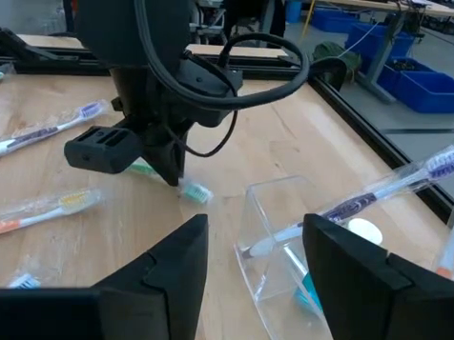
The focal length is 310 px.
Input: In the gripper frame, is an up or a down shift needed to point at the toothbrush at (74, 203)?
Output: down
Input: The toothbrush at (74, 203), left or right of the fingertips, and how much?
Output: left: 0.153 meters
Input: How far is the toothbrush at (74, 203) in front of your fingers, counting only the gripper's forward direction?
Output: 0.163 meters
